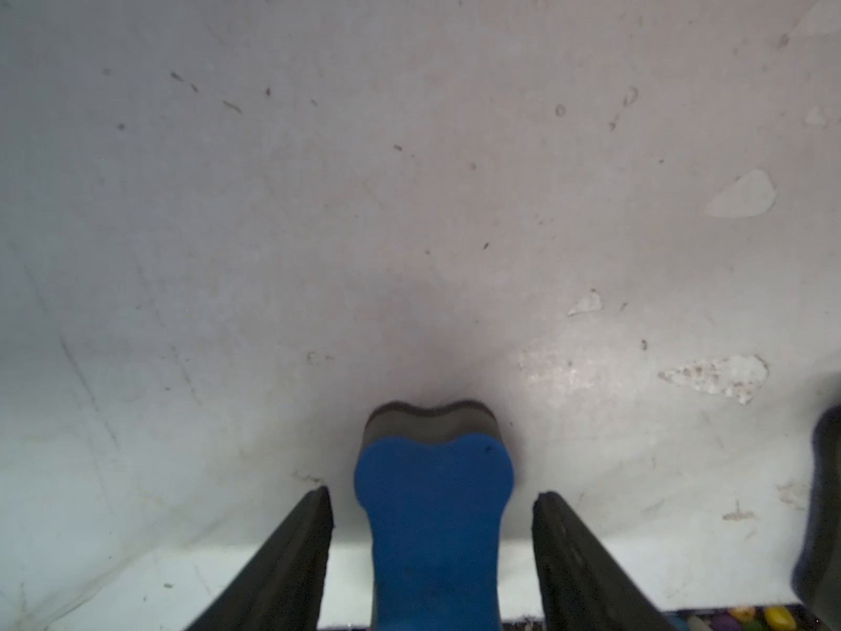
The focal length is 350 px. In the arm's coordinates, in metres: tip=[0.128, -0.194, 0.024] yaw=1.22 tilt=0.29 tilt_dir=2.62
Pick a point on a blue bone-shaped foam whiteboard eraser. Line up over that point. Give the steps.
Blue bone-shaped foam whiteboard eraser: pixel (434, 546)
Going straight down, the gripper lands at: (438, 511)
Error right in the picture ≈ -0.002 m
Error up in the picture ≈ -0.001 m
Picture right, in the arm's axes = (cos(yaw), sin(yaw)) = (cos(1.22), sin(1.22)) = (0.344, 0.939)
Picture up, in the arm's axes = (-sin(yaw), cos(yaw)) = (-0.939, 0.344)
Move = error right × picture right + error up × picture up = -0.002 × (0.344, 0.939) + (-0.001) × (-0.939, 0.344) = (0.000, -0.002) m
Target = tip + move = (0.128, -0.194) + (0.000, -0.002) = (0.128, -0.196) m
Length of the move = √(0.000² + (-0.002)²) = 0.002 m
Lined up already (within 0.02 m)? 0.002 < 0.02, so yes
